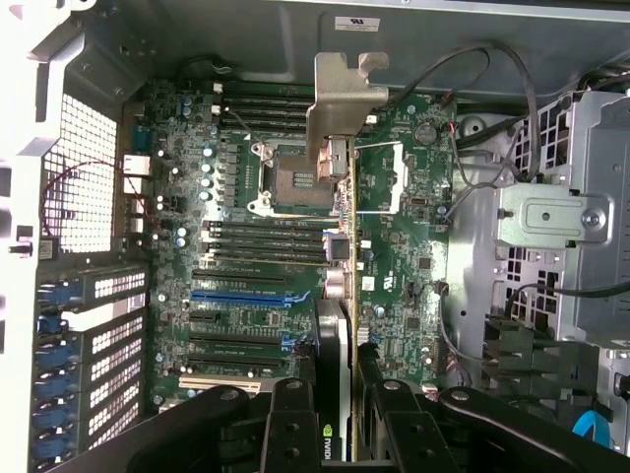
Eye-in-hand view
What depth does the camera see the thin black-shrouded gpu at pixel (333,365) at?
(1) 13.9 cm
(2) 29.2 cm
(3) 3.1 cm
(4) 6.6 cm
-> 1
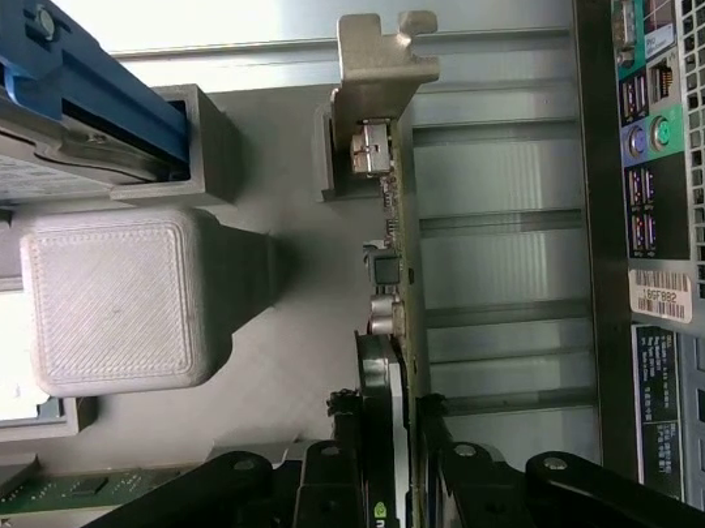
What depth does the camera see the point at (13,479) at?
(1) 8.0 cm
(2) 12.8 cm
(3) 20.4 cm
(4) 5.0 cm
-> 3
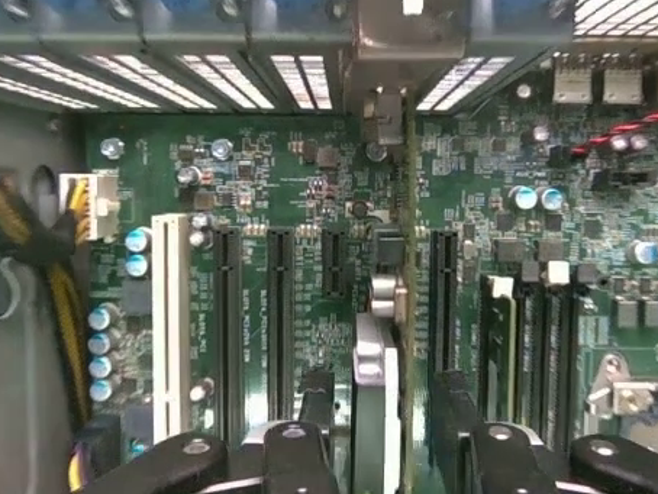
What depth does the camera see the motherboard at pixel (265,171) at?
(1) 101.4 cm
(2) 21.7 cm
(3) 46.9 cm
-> 2
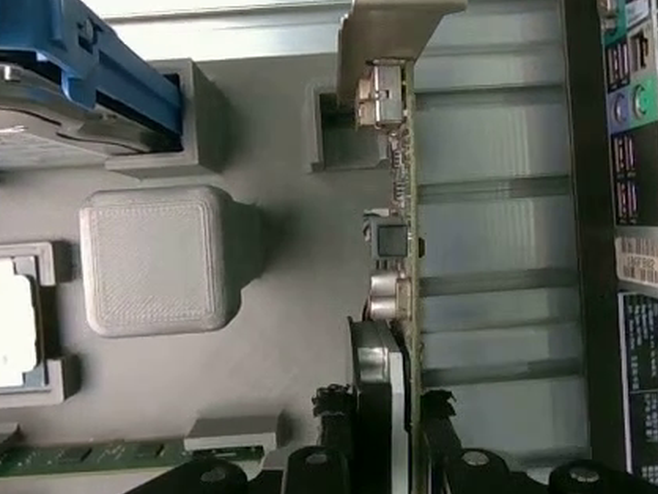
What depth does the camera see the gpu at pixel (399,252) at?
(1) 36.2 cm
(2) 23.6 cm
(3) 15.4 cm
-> 3
